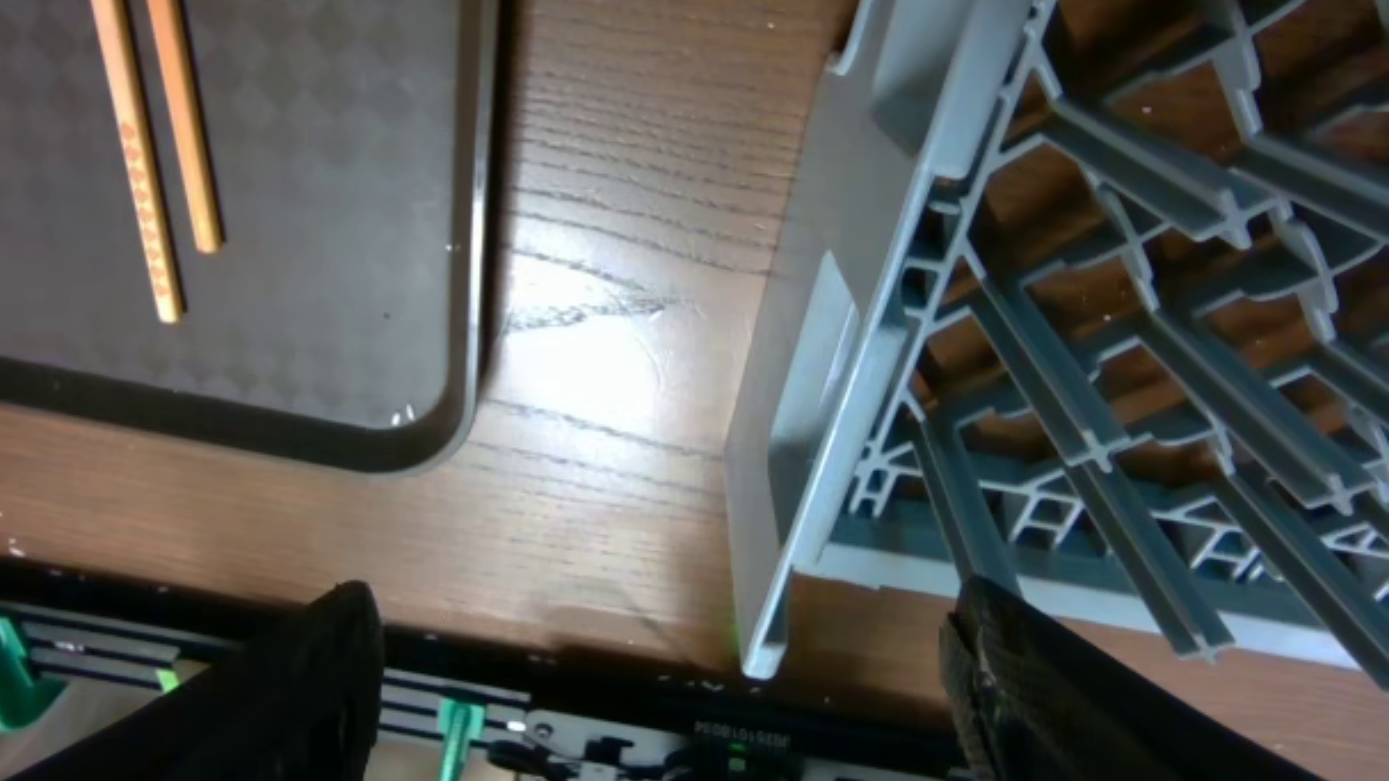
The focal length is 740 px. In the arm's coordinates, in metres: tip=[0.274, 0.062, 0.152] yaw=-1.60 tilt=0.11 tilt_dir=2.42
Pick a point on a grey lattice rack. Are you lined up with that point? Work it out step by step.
Grey lattice rack: at (1230, 560)
Spot straight below the gripper: (691, 228)
Offset right in the image ~ 0.199 m
Offset up in the image ~ -0.111 m
Image right, in the arm's axes = (cos(yaw), sin(yaw)) = (cos(-1.60), sin(-1.60)) = (-0.029, -1.000)
Image up, in the arm's axes = (-sin(yaw), cos(yaw)) = (1.000, -0.029)
Move = offset right * image right + offset up * image up = 0.199 * (-0.029, -1.000) + (-0.111) * (1.000, -0.029) = (-0.117, -0.196) m
New position = tip + move = (0.274, 0.062) + (-0.117, -0.196) = (0.157, -0.134) m
Length of the move = sqrt((-0.117)**2 + (-0.196)**2) = 0.228 m
Lined up (within 0.02 m)? 0.228 >= 0.02, so no
